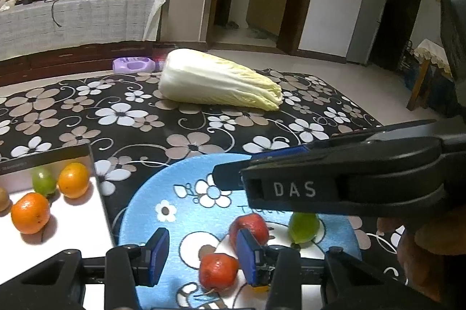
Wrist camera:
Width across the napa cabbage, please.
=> 7.7 cm.
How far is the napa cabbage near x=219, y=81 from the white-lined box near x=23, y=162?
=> 29.5 cm.
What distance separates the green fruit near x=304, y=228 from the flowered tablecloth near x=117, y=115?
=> 29.9 cm.
